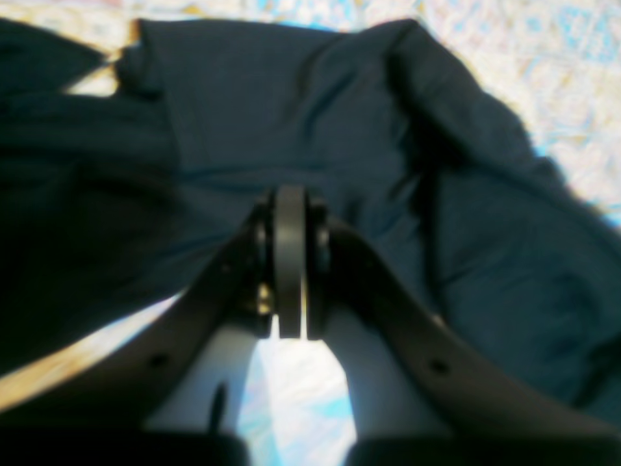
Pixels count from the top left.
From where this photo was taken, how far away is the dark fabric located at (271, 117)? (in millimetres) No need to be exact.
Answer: 248
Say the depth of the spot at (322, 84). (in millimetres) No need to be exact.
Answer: 270
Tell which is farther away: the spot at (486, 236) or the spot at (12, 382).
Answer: spot at (486, 236)
